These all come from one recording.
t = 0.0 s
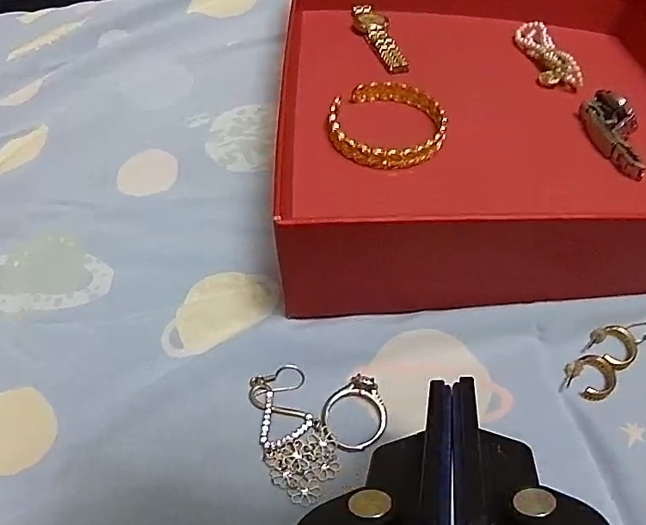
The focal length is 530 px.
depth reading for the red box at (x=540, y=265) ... 16.5cm
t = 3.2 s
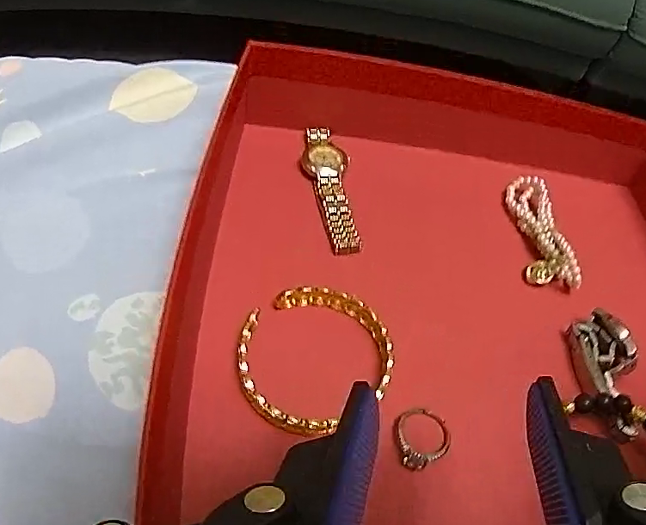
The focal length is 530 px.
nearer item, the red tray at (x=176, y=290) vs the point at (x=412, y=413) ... the red tray at (x=176, y=290)
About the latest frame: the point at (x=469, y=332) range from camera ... 21.0cm
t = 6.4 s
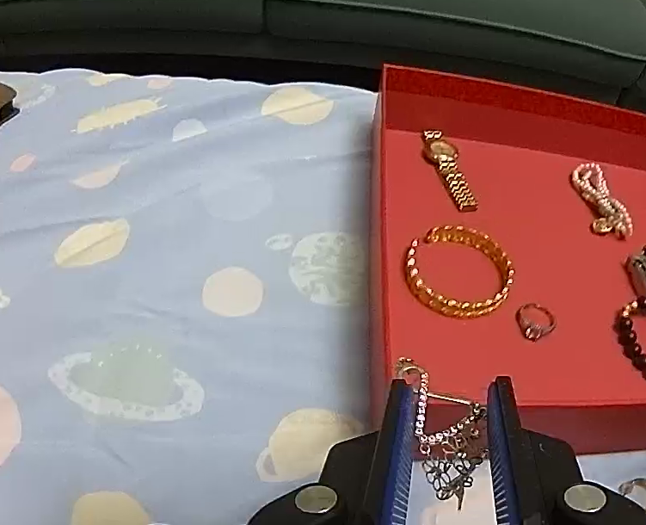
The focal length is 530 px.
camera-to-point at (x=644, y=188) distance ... 33.9cm
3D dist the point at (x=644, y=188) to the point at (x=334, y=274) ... 24.8cm
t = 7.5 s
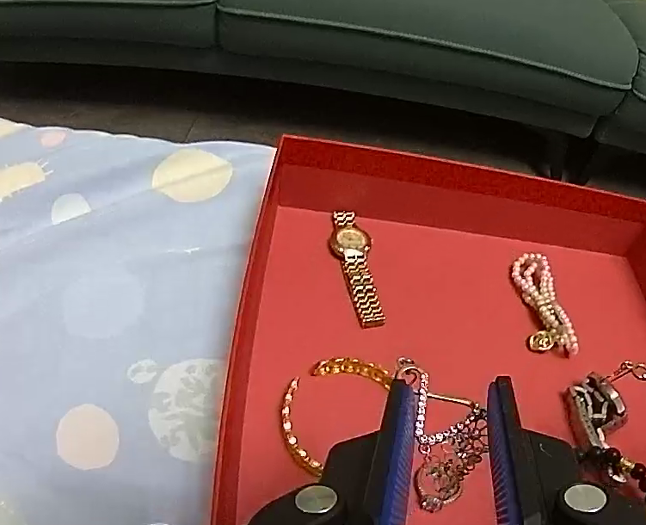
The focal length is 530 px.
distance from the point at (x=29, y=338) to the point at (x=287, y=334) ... 12.9cm
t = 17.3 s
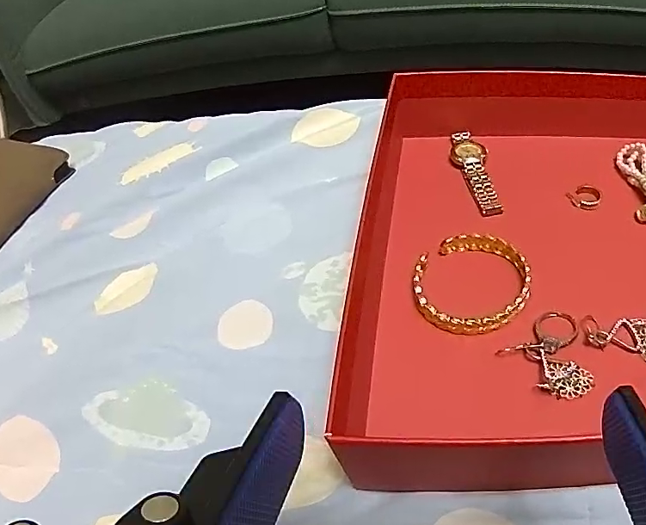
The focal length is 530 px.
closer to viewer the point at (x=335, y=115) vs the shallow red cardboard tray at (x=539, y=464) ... the shallow red cardboard tray at (x=539, y=464)
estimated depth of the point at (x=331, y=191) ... 32.4cm
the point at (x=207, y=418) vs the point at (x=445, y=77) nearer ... the point at (x=207, y=418)
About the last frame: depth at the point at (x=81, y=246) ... 33.6cm
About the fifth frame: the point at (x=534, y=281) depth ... 24.5cm
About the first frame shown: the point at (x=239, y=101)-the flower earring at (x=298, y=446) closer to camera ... the flower earring at (x=298, y=446)
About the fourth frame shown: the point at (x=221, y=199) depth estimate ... 30.9cm
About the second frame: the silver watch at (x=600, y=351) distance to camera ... 20.2cm
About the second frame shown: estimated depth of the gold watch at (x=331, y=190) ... 24.4cm
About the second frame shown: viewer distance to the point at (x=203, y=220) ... 18.8cm
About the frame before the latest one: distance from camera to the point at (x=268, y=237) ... 26.5cm
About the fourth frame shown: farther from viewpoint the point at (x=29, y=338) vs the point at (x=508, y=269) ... the point at (x=508, y=269)
